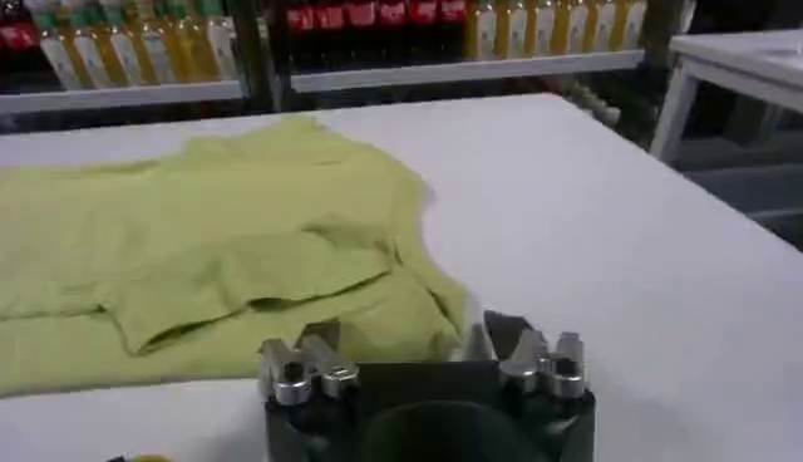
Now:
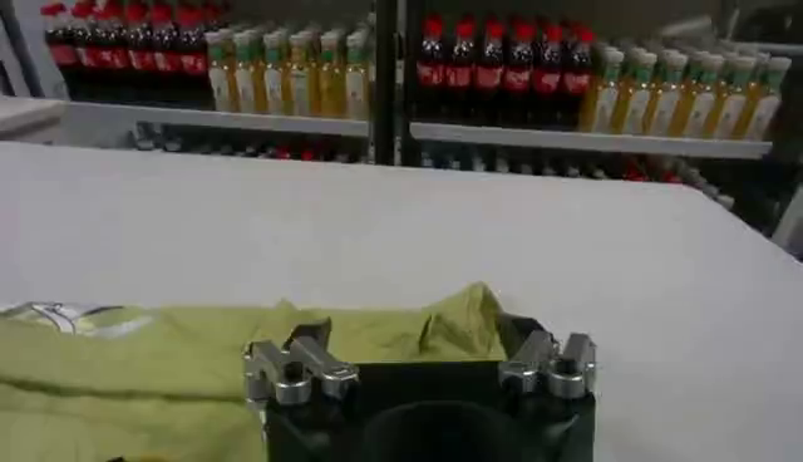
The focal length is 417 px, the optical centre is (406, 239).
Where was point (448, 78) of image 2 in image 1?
[320, 21]
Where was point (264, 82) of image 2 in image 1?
[113, 49]
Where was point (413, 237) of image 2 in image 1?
[249, 185]
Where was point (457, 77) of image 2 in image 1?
[329, 18]
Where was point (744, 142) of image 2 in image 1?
[621, 52]
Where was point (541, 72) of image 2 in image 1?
[415, 2]
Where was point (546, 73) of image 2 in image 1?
[421, 3]
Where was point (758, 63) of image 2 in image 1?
out of view
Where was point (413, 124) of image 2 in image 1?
[294, 78]
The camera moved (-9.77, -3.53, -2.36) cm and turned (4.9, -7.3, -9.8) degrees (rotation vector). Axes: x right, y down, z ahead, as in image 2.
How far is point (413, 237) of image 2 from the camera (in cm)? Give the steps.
Same point in image 1: (249, 185)
Lens distortion: small
Corrected for the turn = (249, 185) rotated by (-4.9, 7.3, 9.8) degrees = (316, 202)
Disparity in x = 316 - 413 = -97 px
Pixels from centre = 316 - 406 = -90 px
Depth = (focal length * move right - pixels from centre * move ahead) / disparity = (417 * (-9.77) - (-90) * (-2.36)) / (-97) = (-4074.09 - 212.4) / (-97) = -4286.49 / (-97) = 44.2 cm
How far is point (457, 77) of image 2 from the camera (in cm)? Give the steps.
Same point in image 1: (329, 18)
Lens distortion: small
Corrected for the turn = (329, 18) rotated by (-4.9, 7.3, 9.8) degrees = (418, 59)
Disparity in x = 418 - 457 = -39 px
Pixels from centre = 418 - 406 = 12 px
Depth = (focal length * move right - pixels from centre * move ahead) / disparity = (417 * (-9.77) - 12 * (-2.36)) / (-39) = (-4074.09 - (-28.32)) / (-39) = -4045.77 / (-39) = 103.7 cm
